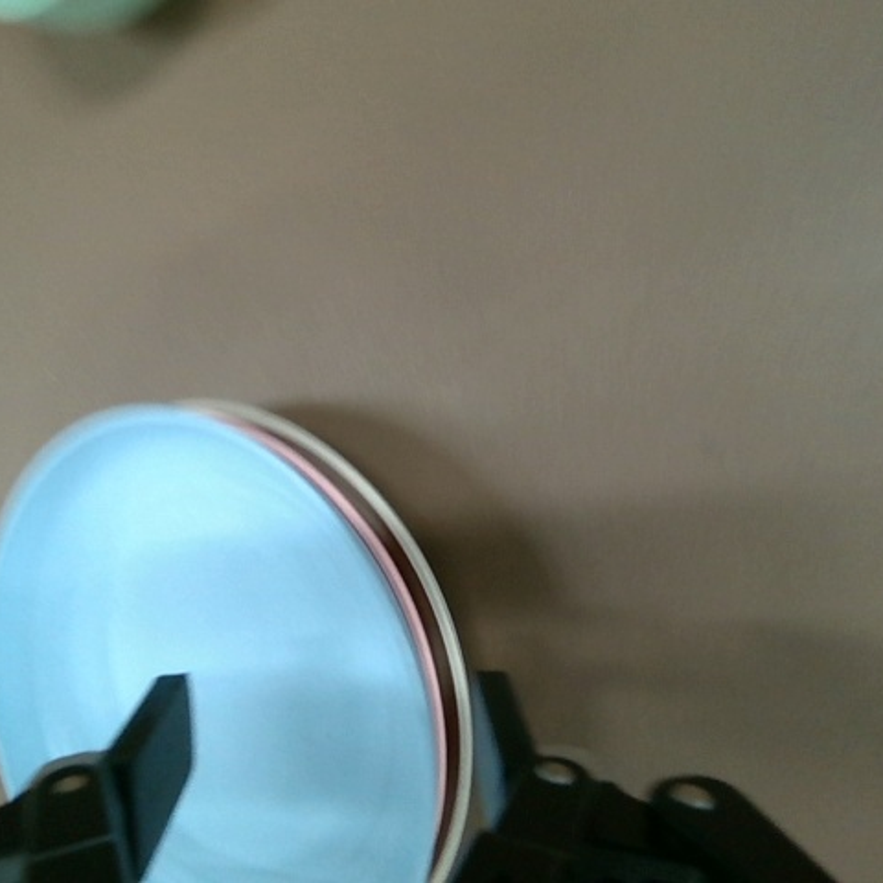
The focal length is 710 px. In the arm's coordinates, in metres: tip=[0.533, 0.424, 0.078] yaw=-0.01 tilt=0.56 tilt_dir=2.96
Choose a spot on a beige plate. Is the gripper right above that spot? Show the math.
Beige plate: pixel (433, 589)
Spot straight below the gripper: (431, 644)
Error right in the picture ≈ -0.003 m
Error up in the picture ≈ 0.014 m
Picture right, in the arm's axes = (cos(yaw), sin(yaw)) = (cos(-0.01), sin(-0.01)) = (1.000, -0.010)
Picture up, in the arm's axes = (-sin(yaw), cos(yaw)) = (0.010, 1.000)
Move = error right × picture right + error up × picture up = -0.003 × (1.000, -0.010) + 0.014 × (0.010, 1.000) = (-0.003, 0.014) m
New position = tip + move = (0.533, 0.424) + (-0.003, 0.014) = (0.530, 0.438) m
Distance to move = √((-0.003)² + 0.014²) = 0.014 m
Lined up (within 0.02 m)? 0.014 < 0.02, so yes
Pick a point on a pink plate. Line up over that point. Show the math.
Pink plate: pixel (385, 552)
Spot straight below the gripper: (431, 644)
Error right in the picture ≈ -0.011 m
Error up in the picture ≈ 0.026 m
Picture right, in the arm's axes = (cos(yaw), sin(yaw)) = (cos(-0.01), sin(-0.01)) = (1.000, -0.010)
Picture up, in the arm's axes = (-sin(yaw), cos(yaw)) = (0.010, 1.000)
Move = error right × picture right + error up × picture up = -0.011 × (1.000, -0.010) + 0.026 × (0.010, 1.000) = (-0.011, 0.026) m
New position = tip + move = (0.533, 0.424) + (-0.011, 0.026) = (0.522, 0.450) m
Distance to move = √((-0.011)² + 0.026²) = 0.028 m
Lined up to begin with (within 0.02 m)? 0.028 ≥ 0.02, so no
